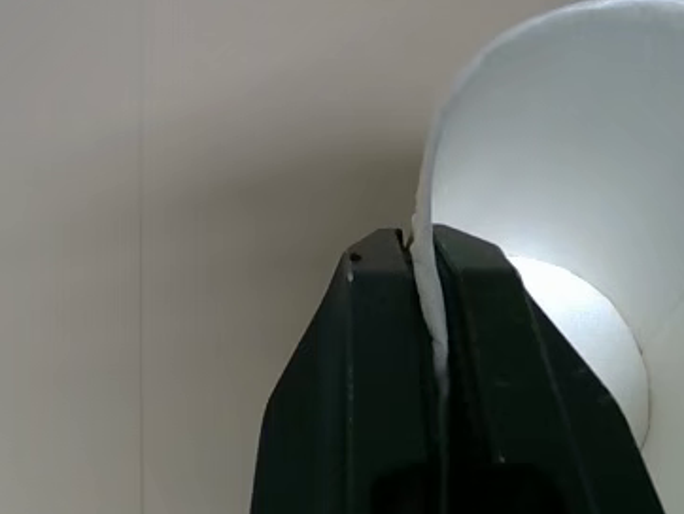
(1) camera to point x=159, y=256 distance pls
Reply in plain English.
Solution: Point x=159, y=256 sits 36.5 centimeters from the camera.
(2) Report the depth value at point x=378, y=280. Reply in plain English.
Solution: The range from the camera to point x=378, y=280 is 7.2 centimeters.
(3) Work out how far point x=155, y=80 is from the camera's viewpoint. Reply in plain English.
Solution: The camera is separated from point x=155, y=80 by 39.7 centimeters.
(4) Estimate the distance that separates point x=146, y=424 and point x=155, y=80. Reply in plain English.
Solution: A straight line from point x=146, y=424 to point x=155, y=80 would be 18.1 centimeters long.
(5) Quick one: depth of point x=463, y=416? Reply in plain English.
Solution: Seen from the camera, point x=463, y=416 lies at a depth of 6.3 centimeters.
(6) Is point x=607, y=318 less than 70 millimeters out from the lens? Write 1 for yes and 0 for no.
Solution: 0
